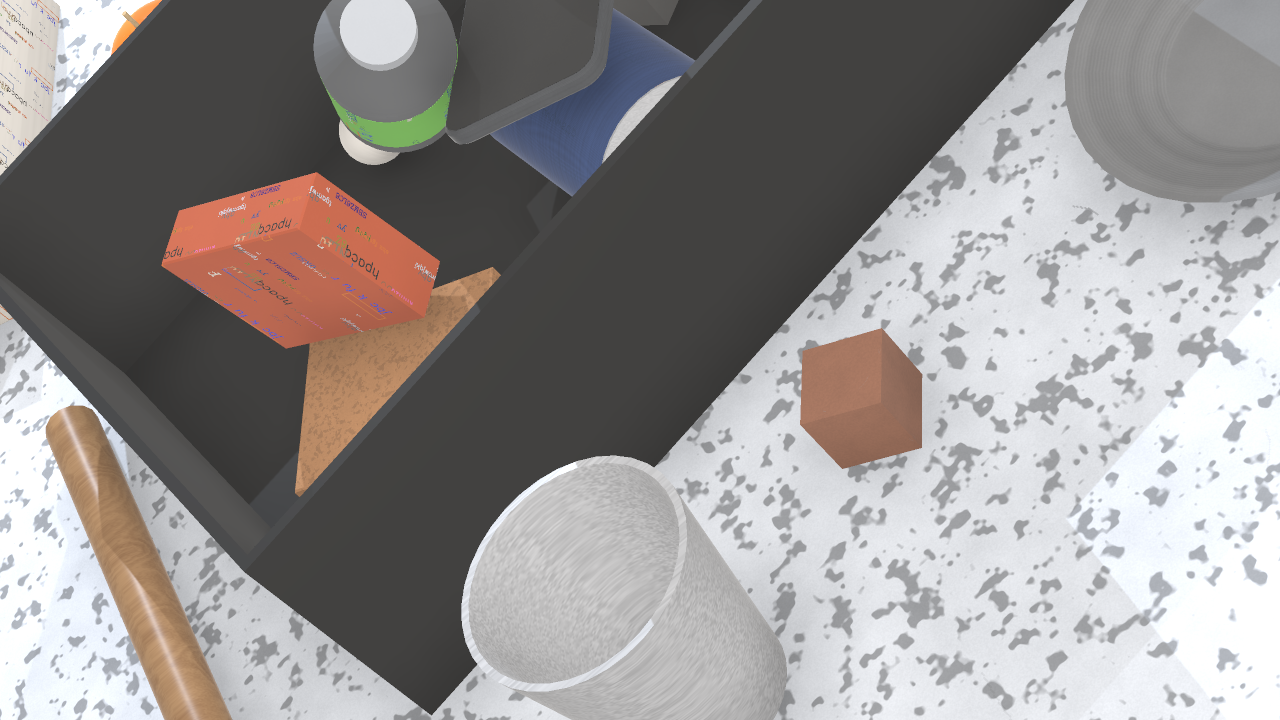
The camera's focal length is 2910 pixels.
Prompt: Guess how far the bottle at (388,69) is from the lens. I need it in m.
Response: The bottle at (388,69) appears at a camera distance of 1.151 meters.

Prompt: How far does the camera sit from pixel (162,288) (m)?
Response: From the lens, pixel (162,288) is about 1.334 meters away.

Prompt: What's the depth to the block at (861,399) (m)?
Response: Along the camera's viewing axis, the block at (861,399) is 1.055 meters out.

